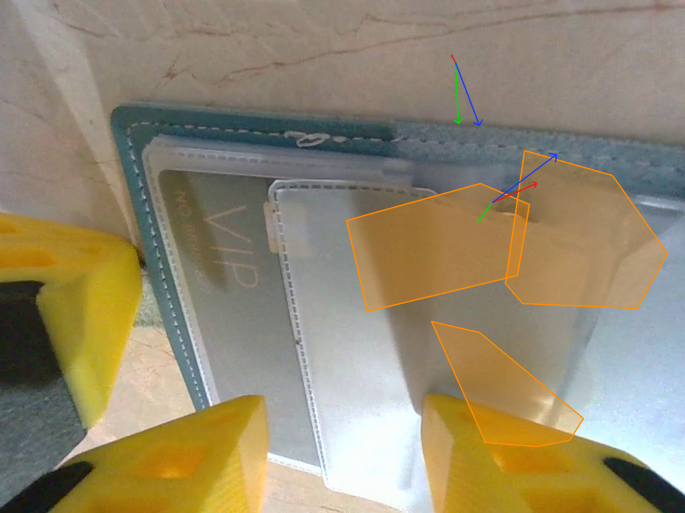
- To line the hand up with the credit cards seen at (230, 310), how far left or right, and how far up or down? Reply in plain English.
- Relative to where the gripper currently aims, the credit cards seen at (230, 310) lies 2.6 centimeters to the left and 1.9 centimeters up.
